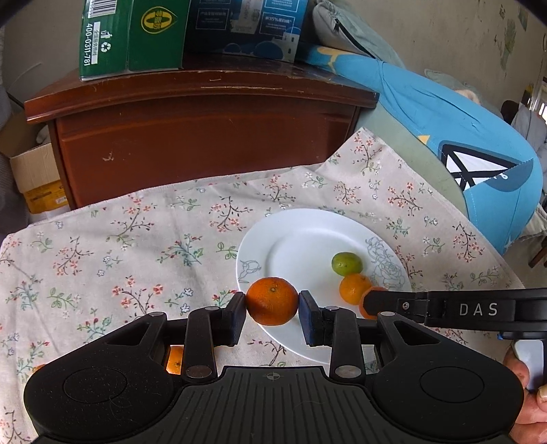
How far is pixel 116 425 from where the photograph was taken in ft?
0.118

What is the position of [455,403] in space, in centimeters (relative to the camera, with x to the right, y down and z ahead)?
(4.3, 3.9, 3.9)

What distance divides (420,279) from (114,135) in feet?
1.390

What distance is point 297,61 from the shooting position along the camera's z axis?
1.579ft

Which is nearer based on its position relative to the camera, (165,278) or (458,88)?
(165,278)

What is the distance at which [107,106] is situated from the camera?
0.673 ft

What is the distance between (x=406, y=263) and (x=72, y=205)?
18.37 inches

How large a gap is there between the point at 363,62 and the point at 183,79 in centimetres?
32.7

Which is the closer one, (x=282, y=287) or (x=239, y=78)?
(x=282, y=287)

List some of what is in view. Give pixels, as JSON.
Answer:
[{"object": "green carton", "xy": [130, 34]}, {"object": "orange fruit", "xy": [175, 363]}]

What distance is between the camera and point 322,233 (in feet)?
1.053

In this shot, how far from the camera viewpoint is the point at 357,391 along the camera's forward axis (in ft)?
0.169

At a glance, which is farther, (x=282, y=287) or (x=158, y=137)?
(x=158, y=137)

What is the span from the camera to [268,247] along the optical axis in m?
0.281

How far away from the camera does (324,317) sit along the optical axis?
111 millimetres

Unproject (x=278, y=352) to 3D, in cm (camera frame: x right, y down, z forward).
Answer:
(0.4, 10.2, 20.8)

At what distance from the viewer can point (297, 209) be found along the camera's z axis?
328 mm

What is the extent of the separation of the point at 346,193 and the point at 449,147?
184 millimetres
